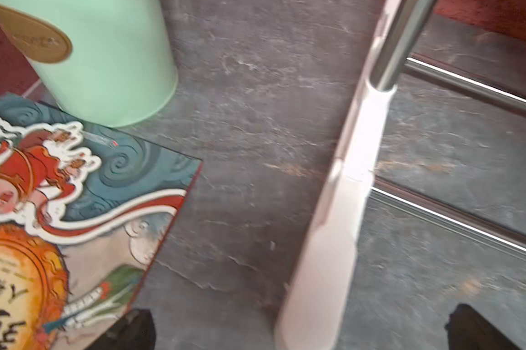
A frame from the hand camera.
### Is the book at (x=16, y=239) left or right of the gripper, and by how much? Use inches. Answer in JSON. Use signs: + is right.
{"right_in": -7.4}

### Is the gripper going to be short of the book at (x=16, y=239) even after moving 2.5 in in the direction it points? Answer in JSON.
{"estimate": true}

